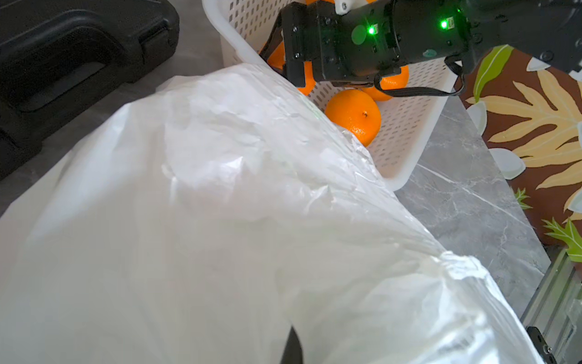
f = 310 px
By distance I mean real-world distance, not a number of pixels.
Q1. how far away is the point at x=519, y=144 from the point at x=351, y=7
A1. 20.0 inches

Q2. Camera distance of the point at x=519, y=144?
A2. 22.8 inches

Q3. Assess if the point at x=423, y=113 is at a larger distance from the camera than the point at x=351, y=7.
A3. yes

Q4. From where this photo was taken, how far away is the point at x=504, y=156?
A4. 24.1 inches

